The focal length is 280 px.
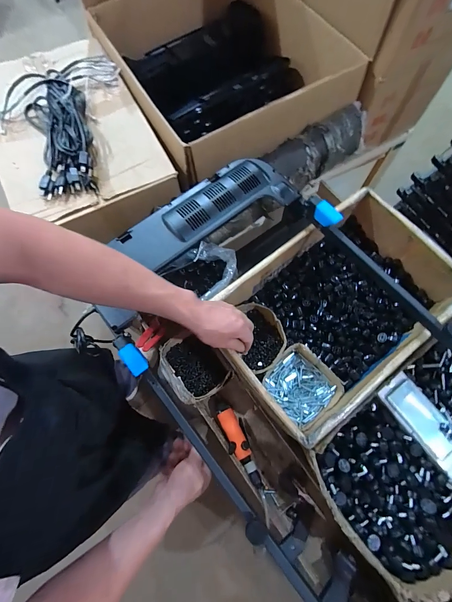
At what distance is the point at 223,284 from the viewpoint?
619 mm

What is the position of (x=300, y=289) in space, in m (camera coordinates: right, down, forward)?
(0.205, -0.030, 0.737)

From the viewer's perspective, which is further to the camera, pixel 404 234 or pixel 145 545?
pixel 404 234

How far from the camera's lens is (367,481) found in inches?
22.51

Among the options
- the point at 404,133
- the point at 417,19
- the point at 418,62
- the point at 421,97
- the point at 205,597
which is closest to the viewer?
the point at 417,19

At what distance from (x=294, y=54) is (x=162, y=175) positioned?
710 mm

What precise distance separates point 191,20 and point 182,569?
6.976ft

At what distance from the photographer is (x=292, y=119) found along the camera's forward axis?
2.317 ft

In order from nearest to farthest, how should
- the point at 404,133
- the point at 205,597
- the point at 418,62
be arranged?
the point at 418,62 < the point at 404,133 < the point at 205,597

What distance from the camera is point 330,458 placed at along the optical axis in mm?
569

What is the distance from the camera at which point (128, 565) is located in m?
0.382

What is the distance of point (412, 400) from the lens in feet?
2.051

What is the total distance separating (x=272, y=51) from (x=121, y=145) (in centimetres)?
64.0

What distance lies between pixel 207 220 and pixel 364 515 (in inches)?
27.04

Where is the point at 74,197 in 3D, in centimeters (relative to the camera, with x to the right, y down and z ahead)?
(-32.6, -22.4, 63.2)

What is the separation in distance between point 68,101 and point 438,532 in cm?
128.0

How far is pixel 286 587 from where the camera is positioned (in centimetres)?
112.9

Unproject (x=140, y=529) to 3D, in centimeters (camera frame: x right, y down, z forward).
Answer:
(-13.1, 35.6, 42.6)

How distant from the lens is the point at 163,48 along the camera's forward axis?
88.3 centimetres

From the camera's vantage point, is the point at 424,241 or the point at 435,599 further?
the point at 424,241

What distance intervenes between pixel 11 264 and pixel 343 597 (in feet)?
2.829

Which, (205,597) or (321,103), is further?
(205,597)

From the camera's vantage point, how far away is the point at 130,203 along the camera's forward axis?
25.05 inches
